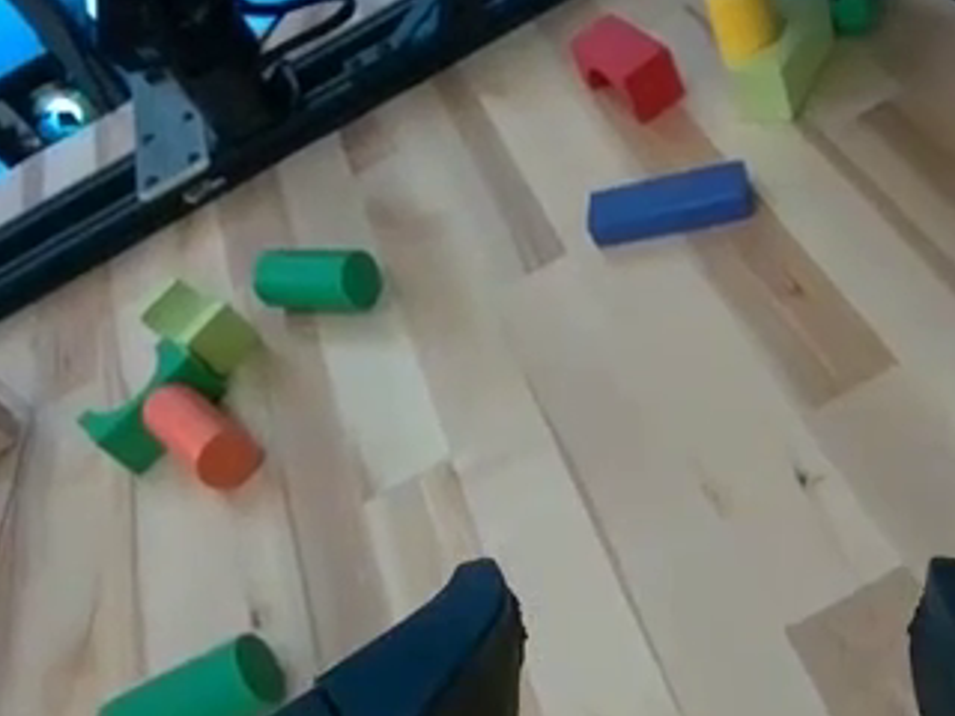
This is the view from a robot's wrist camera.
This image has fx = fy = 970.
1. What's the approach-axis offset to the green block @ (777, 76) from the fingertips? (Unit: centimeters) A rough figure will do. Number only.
39
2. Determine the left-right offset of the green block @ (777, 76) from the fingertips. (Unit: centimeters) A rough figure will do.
right by 6
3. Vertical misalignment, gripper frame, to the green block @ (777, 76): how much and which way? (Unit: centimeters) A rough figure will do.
up by 6
